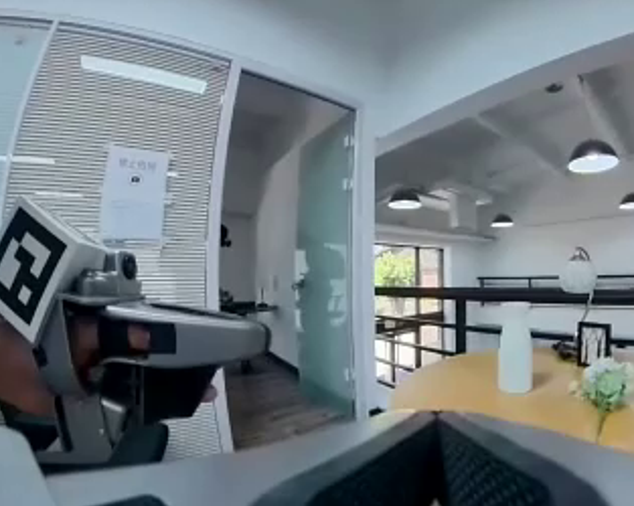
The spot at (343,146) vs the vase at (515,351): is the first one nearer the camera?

No

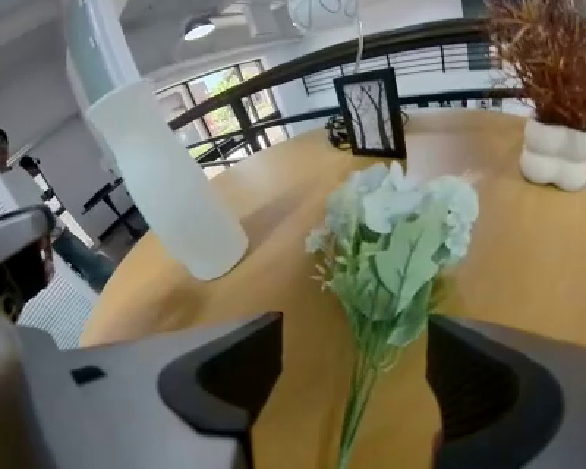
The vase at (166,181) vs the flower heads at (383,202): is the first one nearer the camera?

No

